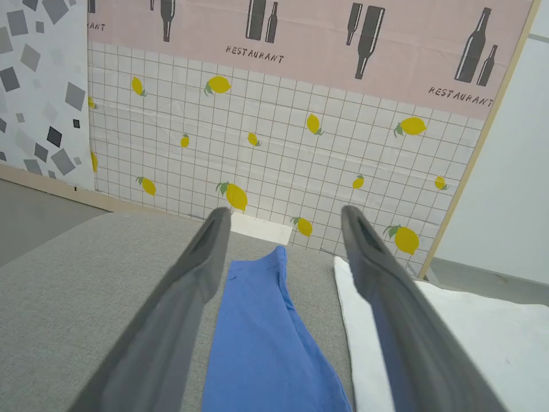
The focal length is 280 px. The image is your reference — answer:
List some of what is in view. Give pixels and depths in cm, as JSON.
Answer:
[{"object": "blue sleeve", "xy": [263, 332], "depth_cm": 28.6}]

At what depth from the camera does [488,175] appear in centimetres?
98.4

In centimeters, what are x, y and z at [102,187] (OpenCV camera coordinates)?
(-69.0, -7.3, 110.8)

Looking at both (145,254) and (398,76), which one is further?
(398,76)

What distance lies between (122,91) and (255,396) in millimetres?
1020

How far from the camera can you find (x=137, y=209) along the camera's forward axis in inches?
43.83

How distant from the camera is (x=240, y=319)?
11.77 inches

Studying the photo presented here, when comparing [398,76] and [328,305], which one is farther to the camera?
[398,76]

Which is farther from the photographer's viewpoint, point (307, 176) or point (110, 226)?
point (307, 176)

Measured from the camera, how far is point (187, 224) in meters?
0.48

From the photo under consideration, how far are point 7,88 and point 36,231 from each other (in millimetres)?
571

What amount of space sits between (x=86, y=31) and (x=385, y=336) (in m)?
1.18

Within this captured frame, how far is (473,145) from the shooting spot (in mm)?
793

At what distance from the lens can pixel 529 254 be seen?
106.0cm

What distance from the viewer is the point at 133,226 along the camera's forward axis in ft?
1.45

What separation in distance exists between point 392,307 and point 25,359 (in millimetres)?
293

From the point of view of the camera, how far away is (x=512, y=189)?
984mm

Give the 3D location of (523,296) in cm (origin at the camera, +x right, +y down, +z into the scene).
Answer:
(99.4, 36.3, 109.5)
